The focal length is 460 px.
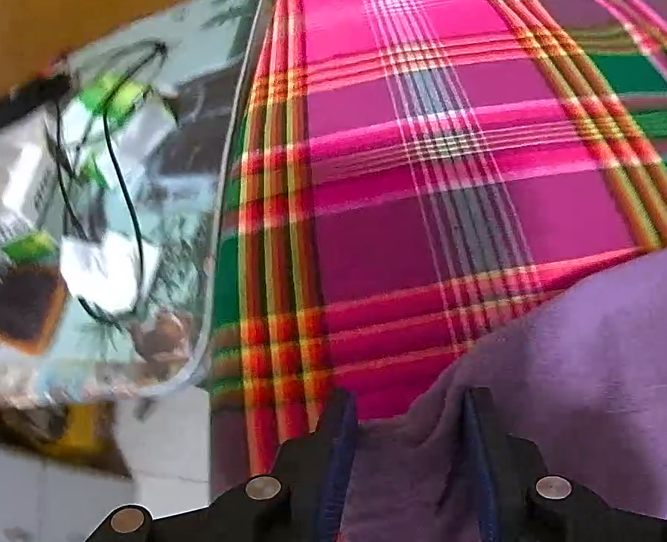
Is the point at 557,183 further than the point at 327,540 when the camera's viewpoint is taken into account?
Yes

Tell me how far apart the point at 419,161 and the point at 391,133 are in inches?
0.81

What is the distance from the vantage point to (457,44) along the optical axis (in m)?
0.210

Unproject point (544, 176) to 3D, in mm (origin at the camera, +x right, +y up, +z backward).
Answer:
(79, 37, -158)

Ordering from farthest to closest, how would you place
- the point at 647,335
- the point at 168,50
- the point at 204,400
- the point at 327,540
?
the point at 204,400
the point at 168,50
the point at 647,335
the point at 327,540

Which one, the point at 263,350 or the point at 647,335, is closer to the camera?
the point at 647,335

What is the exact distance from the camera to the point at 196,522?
0.076 m

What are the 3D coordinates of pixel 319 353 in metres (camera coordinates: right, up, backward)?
(-0.005, -0.027, -0.148)

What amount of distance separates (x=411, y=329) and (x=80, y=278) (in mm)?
313

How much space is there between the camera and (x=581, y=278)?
13.6 centimetres

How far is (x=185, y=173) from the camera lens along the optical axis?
39.6 centimetres

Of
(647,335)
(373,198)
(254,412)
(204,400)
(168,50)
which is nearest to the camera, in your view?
(647,335)

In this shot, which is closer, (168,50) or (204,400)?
(168,50)

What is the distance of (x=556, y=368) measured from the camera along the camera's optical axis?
115 millimetres

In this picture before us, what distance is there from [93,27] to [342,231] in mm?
764

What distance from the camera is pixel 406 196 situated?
0.552 ft

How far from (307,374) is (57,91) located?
1.854 ft

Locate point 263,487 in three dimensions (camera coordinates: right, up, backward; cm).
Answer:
(-1.4, -4.1, -8.0)

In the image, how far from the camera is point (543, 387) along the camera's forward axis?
0.114 metres

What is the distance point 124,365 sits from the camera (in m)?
0.318

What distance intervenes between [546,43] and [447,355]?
17.3cm

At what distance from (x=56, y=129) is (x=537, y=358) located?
1.655 ft

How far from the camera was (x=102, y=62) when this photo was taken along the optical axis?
0.585m
